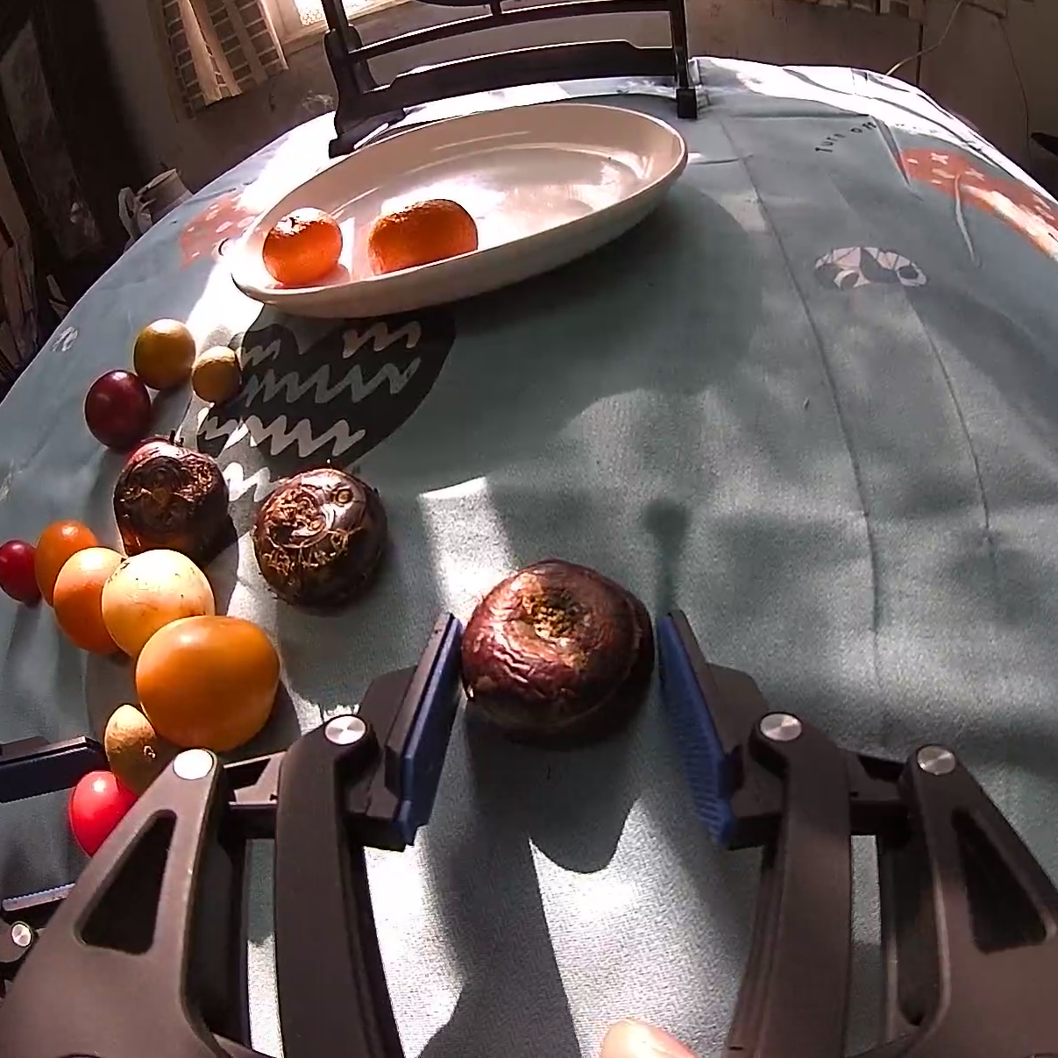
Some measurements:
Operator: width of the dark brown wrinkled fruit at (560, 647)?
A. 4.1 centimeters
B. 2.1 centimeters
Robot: A. 4.1 centimeters
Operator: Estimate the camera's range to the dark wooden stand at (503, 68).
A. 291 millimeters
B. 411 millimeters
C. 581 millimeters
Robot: B. 411 millimeters
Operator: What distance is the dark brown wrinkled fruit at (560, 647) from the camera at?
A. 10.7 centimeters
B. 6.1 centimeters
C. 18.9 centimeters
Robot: A. 10.7 centimeters
